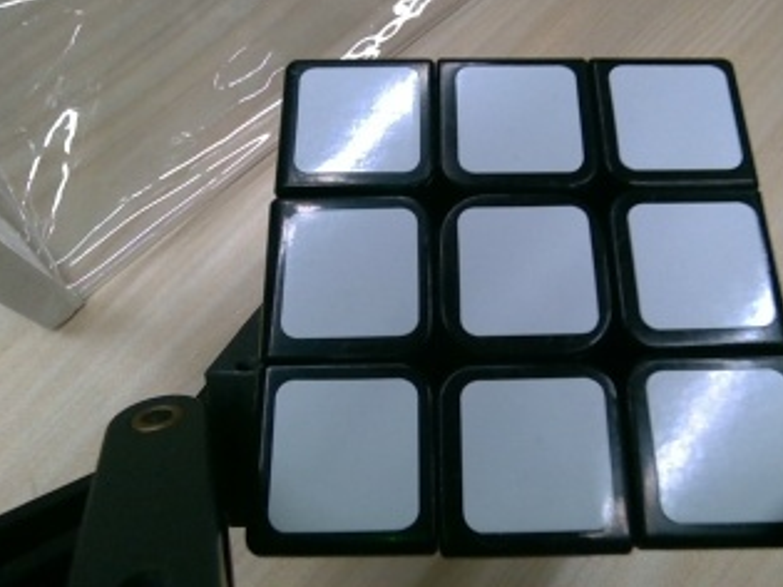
[request] How much jaw opening does the cube at [533, 493] require? Roughly is fine.
[reply] 2 centimetres
[request] Need depth of the cube at [533, 493] from the camera. Roughly is fine.
[reply] 6 centimetres
